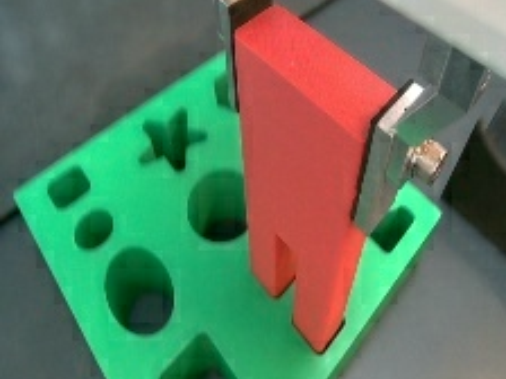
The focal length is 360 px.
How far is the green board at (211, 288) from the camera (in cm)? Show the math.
True size ≈ 24.1 cm
Edges: (43, 174), (336, 373)
Size in the image = √((336 − 43)² + (373 − 174)²) = 354 px
Distance = focal length × true size ÷ size in the image = 360 × 24.1 ÷ 354 = 24.5 cm
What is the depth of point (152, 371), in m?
0.205
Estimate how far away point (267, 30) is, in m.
0.135
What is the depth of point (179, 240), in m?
0.247
